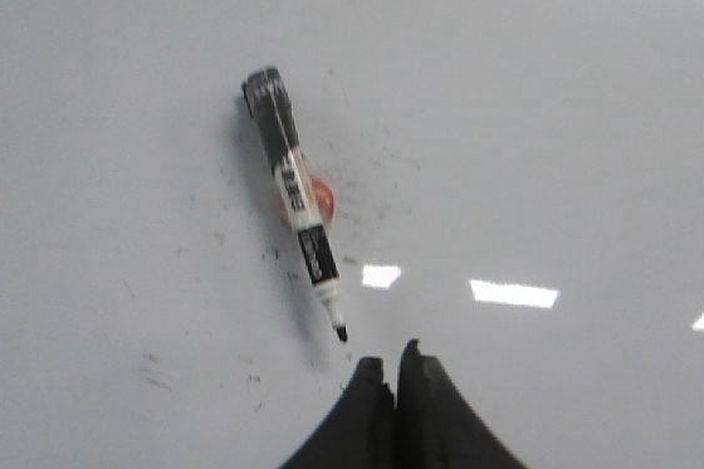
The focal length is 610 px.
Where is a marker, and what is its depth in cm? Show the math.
Location: (265, 94)
Edge pixels: (257, 72), (339, 297)
Size in pixels = sqrt((339 - 257)^2 + (297 - 72)^2) = 239 px
Real size: about 11.9 cm
Distance = focal length * real size / size in pixels = 610 * 11.9 / 239 = 30.4 cm
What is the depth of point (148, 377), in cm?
31.3
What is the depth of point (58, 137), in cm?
31.7
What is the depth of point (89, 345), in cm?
31.0
